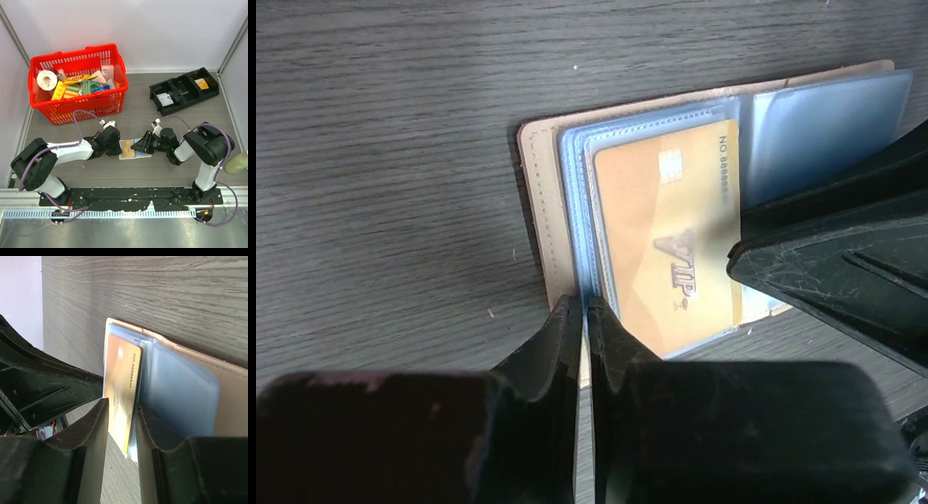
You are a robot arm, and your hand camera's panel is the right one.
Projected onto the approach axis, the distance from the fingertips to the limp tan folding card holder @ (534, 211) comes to 1.5 centimeters.
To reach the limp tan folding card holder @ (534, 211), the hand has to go left.
